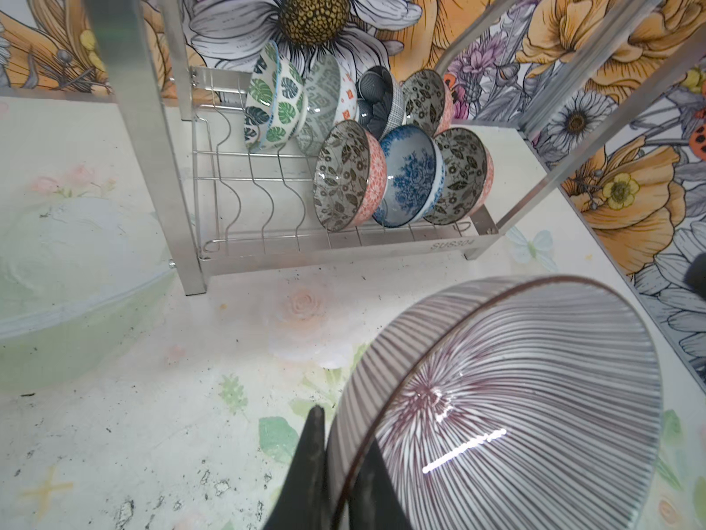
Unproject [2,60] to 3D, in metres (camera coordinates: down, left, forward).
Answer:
(-0.250, 0.460, 0.356)

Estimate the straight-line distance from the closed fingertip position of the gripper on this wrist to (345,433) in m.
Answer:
0.027

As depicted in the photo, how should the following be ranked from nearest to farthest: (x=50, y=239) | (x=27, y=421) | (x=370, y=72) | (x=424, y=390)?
(x=424, y=390)
(x=27, y=421)
(x=50, y=239)
(x=370, y=72)

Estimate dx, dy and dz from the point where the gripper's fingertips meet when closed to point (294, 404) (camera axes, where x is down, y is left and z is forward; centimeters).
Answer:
(8.1, 5.3, 20.0)

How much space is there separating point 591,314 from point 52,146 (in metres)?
0.530

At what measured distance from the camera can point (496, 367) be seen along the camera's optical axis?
0.408 feet

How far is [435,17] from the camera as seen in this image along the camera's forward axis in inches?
18.80

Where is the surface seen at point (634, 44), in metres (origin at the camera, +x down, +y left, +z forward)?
(-0.382, -0.521, 0.567)

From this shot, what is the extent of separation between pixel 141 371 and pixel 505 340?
0.303 metres

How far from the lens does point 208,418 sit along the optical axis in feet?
0.883

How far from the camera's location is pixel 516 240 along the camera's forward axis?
51.4 centimetres

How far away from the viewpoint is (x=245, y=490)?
0.254 m

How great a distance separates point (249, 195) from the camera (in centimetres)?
39.5

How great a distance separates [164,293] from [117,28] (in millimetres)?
245

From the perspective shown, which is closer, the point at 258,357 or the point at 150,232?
the point at 258,357

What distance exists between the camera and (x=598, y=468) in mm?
119

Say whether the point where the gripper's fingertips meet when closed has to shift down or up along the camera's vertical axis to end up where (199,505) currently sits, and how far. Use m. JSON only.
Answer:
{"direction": "down", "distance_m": 0.135}

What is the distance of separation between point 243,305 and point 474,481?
266 mm

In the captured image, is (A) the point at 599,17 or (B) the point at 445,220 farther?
(A) the point at 599,17

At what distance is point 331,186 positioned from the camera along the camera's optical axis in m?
0.391

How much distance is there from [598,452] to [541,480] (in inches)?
0.92

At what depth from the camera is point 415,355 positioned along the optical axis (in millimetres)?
69

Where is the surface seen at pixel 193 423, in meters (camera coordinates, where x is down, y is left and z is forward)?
(0.133, 0.143, 0.264)

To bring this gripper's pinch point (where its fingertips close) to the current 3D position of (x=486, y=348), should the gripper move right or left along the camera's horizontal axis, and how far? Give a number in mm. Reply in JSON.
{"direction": "right", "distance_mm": 58}

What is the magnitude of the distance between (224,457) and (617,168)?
80.5 cm

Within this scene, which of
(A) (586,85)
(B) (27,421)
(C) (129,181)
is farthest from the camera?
(A) (586,85)

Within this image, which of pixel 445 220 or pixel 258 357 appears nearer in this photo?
pixel 258 357
